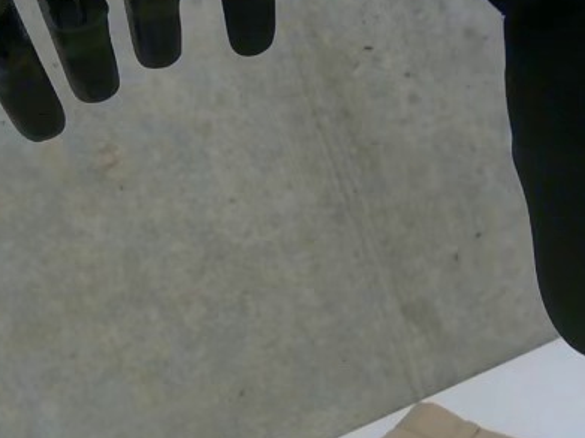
How far away does the spot at pixel column 222, row 378 sit from the point where this was shot?
(A) 68.0 centimeters
(B) 96.7 centimeters
(C) 47.9 centimeters
Answer: A
How far from the camera would you say the spot at pixel column 169, row 431 is?
(A) 20.6 centimeters
(B) 11.4 centimeters
(C) 37.1 centimeters
(D) 66.9 centimeters
Answer: D
Checking: how far is the spot at pixel column 171, row 150 from my camera right now?
(A) 21.1 centimeters
(B) 37.4 centimeters
(C) 66.2 centimeters
Answer: C
Camera distance of the spot at pixel column 457, row 241?
(A) 35.4 centimeters
(B) 17.0 centimeters
(C) 73.6 centimeters
Answer: C
Now find how far the spot at pixel column 457, row 241 is from the spot at pixel column 222, row 378.
(A) 33.3 centimeters
(B) 102.8 centimeters
(C) 58.5 centimeters
(D) 19.0 centimeters
Answer: A
